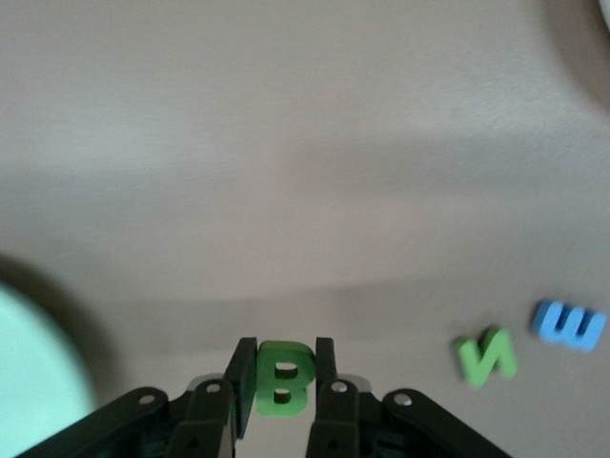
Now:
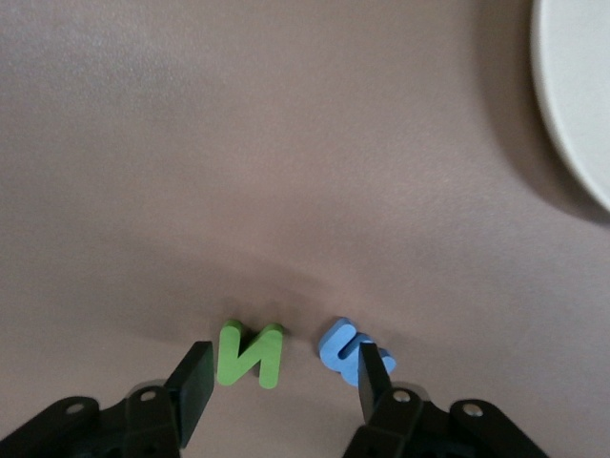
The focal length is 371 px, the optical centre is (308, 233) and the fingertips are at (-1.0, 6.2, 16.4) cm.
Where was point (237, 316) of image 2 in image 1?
[464, 332]
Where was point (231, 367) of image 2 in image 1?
[479, 372]
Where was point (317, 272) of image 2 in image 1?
[508, 273]
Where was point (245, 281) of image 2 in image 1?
[458, 305]
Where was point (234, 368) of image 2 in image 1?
[481, 372]
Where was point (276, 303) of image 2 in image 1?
[488, 311]
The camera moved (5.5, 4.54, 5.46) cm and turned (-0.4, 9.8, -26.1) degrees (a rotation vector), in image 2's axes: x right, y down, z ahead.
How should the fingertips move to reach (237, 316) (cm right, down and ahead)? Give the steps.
Same point in image 1: (464, 332)
Lens distortion: small
With the camera's turn undone = (464, 332) rotated by (0.4, -9.8, 26.1) degrees = (341, 367)
Shift in x = 341 - 237 = 104 px
Pixels from centre = 341 - 308 = 33 px
Depth = (focal length * move right - pixels from centre * move ahead) / shift = (371 * 5.5 - 33 * 5.46) / 104 = (2040.5 - 180.18) / 104 = 1860.32 / 104 = 17.9 cm
Right of the camera = (x - centre x) * depth / focal length = (237 - 308) * 17.9 / 371 = -3.4 cm
Down from the camera = (y - centre y) * depth / focal length = (316 - 233) * 17.9 / 371 = 4.0 cm
From the fingertips = (right, down, depth) - fingertips = (-3.4, 4.0, 17.9) - (-1.0, 6.2, 16.4) = (-2.4, -2.2, 1.5) cm
Would closing now pinch that exact spot? no
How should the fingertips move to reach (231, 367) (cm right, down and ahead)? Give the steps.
Same point in image 1: (479, 372)
Lens distortion: small
With the camera's turn undone = (479, 372) rotated by (0.4, -9.8, 26.1) degrees = (336, 407)
Shift in x = 336 - 231 = 105 px
Pixels from centre = 336 - 308 = 28 px
Depth = (focal length * move right - pixels from centre * move ahead) / shift = (371 * 5.5 - 28 * 5.46) / 105 = (2040.5 - 152.88) / 105 = 1887.62 / 105 = 18.0 cm
Right of the camera = (x - centre x) * depth / focal length = (231 - 308) * 18.0 / 371 = -3.7 cm
Down from the camera = (y - centre y) * depth / focal length = (367 - 233) * 18.0 / 371 = 6.5 cm
From the fingertips = (right, down, depth) - fingertips = (-3.7, 6.5, 18.0) - (-1.0, 6.2, 16.4) = (-2.7, 0.3, 1.6) cm
Would closing now pinch that exact spot? no
